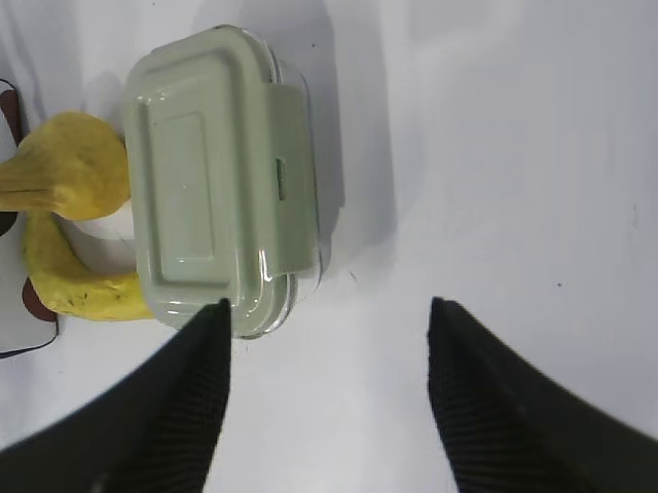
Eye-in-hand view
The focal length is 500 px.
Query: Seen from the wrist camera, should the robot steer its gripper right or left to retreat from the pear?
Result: right
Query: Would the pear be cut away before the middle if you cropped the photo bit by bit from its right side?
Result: no
